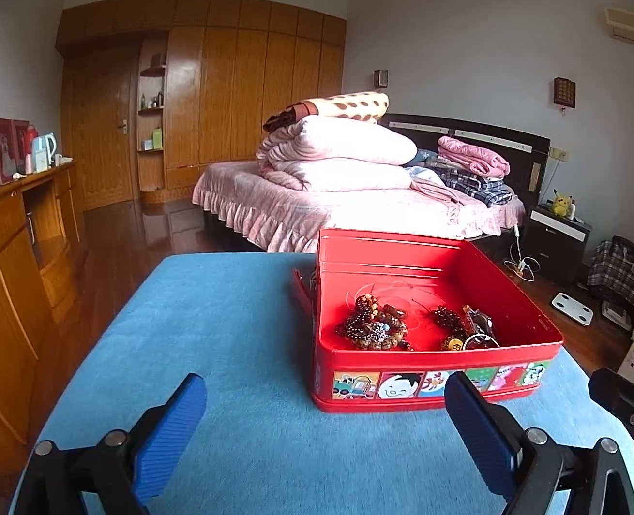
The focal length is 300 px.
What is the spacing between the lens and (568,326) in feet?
3.754

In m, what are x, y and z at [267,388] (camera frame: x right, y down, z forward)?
(-0.042, 0.109, 0.231)

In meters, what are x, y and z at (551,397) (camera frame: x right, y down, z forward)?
(0.238, 0.134, 0.205)

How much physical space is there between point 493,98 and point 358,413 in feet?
9.330

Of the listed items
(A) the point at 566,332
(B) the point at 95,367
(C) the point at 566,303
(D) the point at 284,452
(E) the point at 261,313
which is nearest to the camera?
(D) the point at 284,452

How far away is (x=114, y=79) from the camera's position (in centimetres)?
244.0

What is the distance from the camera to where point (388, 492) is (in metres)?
0.145

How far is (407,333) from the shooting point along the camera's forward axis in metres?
0.291

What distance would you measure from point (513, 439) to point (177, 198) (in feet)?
11.366

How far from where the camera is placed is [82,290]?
129.0 cm

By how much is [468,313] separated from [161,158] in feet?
11.325

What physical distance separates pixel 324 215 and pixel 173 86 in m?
2.776

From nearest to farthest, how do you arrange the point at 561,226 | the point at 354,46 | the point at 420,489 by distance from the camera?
1. the point at 420,489
2. the point at 561,226
3. the point at 354,46

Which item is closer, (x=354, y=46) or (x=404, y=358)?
(x=404, y=358)

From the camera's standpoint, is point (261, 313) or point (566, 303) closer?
point (261, 313)

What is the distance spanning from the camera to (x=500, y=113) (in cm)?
201.8

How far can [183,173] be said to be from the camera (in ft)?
9.752

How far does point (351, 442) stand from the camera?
184 mm

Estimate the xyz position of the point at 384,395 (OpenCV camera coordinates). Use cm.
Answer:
(5.1, 10.2, 20.1)

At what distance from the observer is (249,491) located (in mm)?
143

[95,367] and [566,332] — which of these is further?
[566,332]

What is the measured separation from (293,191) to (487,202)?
1161 millimetres

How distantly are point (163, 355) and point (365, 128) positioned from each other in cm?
120.7
